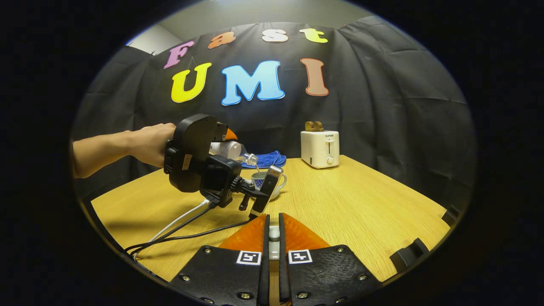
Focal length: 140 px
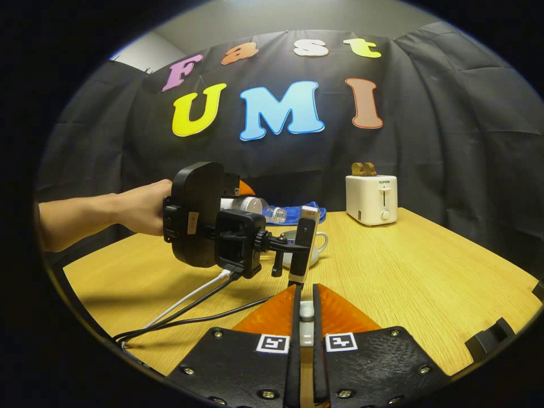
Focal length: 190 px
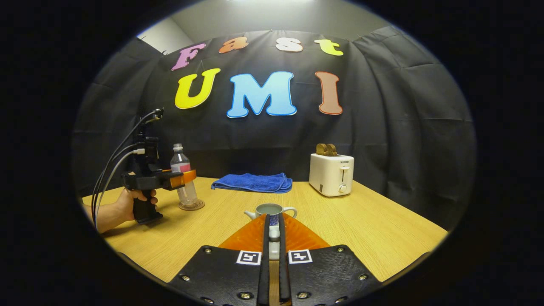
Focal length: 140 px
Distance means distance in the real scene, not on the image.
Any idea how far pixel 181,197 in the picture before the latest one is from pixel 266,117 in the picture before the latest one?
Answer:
Just about 26.9 inches.
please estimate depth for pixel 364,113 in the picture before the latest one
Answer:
Roughly 24.2 inches from the viewpoint.
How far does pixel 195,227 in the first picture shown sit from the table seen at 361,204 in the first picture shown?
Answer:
About 14.5 inches apart.
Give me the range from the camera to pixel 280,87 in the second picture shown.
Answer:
The camera is 25.7 inches from pixel 280,87 in the second picture shown.
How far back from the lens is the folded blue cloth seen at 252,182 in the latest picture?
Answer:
21.9 inches.
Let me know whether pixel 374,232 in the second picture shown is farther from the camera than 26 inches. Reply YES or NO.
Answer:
NO.
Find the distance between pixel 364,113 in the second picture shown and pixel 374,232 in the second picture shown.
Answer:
Just about 23.0 inches.
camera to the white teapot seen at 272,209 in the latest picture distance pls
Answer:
Somewhere near 11.2 inches.
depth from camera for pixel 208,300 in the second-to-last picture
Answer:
Around 9.1 inches.
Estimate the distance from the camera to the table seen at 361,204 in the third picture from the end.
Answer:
Somewhere near 9.7 inches.
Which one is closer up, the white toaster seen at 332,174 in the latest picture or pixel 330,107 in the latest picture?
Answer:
Looks like the white toaster seen at 332,174 in the latest picture.
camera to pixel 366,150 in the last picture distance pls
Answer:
Close to 24.1 inches.
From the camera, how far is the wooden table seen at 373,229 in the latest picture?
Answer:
The wooden table seen at 373,229 in the latest picture sits about 8.1 inches away.
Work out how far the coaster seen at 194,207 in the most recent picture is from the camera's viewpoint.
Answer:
Maybe 13.4 inches.
